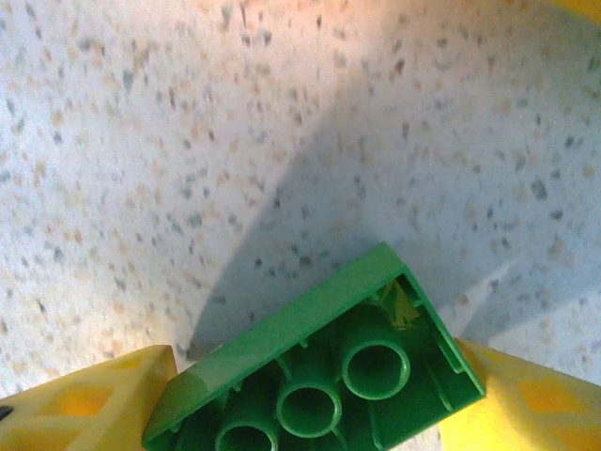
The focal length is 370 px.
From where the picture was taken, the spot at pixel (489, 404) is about 7.0 centimetres away.
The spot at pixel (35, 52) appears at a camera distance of 8.4 centimetres.
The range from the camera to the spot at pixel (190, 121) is 8.6 centimetres.
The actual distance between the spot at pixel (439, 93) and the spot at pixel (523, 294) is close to 5.4 centimetres.
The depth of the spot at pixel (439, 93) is 8.4 centimetres.
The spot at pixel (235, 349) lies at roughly 8.5 centimetres from the camera.
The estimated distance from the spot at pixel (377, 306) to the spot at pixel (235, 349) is 3.4 centimetres.
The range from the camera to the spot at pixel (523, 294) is 9.2 centimetres.
